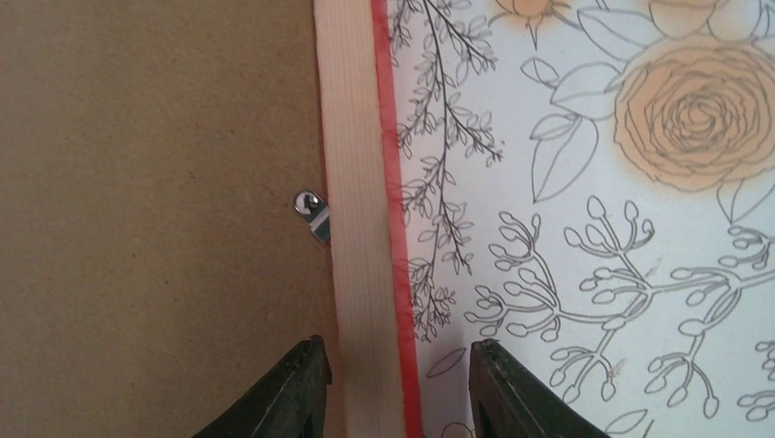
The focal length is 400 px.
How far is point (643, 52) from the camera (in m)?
0.102
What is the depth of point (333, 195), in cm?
11.5
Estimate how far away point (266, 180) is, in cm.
12.2
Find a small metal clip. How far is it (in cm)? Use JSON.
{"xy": [311, 205], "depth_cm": 11.9}
